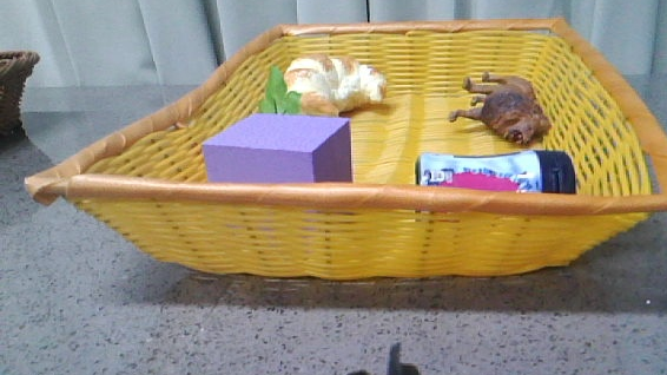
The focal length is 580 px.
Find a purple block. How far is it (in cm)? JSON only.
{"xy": [268, 147], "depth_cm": 28.5}
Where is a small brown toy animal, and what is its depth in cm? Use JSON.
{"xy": [509, 110], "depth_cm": 44.8}
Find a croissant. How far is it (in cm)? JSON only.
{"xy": [334, 85], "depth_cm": 50.9}
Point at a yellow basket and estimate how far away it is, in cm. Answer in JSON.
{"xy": [381, 227], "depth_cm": 25.5}
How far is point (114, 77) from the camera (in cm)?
77.6
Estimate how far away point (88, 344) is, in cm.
26.7
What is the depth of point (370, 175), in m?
0.429
